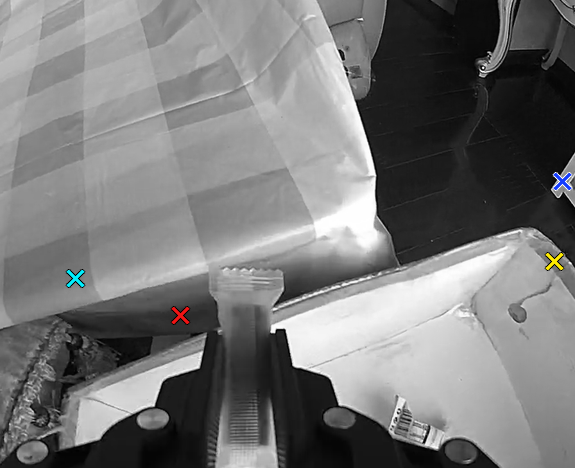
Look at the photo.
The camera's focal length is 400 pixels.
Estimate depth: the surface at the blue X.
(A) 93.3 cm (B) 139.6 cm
(A) 93.3 cm
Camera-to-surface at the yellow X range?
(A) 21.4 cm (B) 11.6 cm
(A) 21.4 cm
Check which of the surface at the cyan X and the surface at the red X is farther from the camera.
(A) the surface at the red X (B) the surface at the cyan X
(A) the surface at the red X
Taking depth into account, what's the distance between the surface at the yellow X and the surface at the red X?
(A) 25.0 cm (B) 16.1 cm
(A) 25.0 cm
